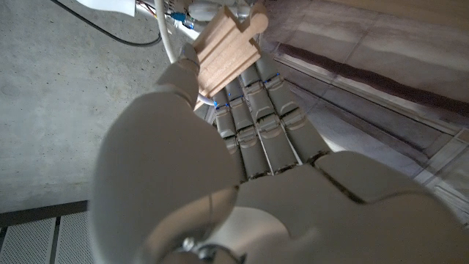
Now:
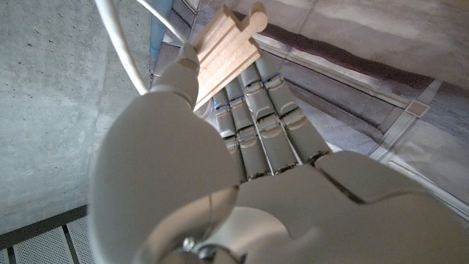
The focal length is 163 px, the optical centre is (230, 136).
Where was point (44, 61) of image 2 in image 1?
[147, 79]
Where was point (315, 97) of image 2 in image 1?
[357, 118]
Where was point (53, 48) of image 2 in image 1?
[154, 71]
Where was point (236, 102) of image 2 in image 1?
moved
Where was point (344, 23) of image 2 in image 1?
[390, 55]
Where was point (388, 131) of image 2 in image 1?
[434, 156]
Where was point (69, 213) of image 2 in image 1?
hidden
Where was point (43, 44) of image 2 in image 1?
[149, 68]
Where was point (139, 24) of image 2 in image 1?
hidden
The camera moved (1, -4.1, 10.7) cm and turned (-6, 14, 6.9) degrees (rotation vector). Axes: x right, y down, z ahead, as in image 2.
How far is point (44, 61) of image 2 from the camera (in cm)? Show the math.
Same point in image 1: (147, 79)
Lens distortion: small, but non-square pixels can throw off triangulation
Depth: about 60.9 cm
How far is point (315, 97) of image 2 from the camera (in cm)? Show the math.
Same point in image 1: (357, 118)
Lens distortion: small
Without the rotation = (357, 118) rotated by (6, -14, -6.9) degrees = (301, 93)
Disparity in x = 301 - 315 = -14 px
Pixels from centre = 301 - 230 = 71 px
Depth = (focal length * move right - pixels from centre * move ahead) / disparity = (163 * 1 - 71 * 10.7) / (-14) = (163 - 759.7) / (-14) = -596.7 / (-14) = 42.6 cm
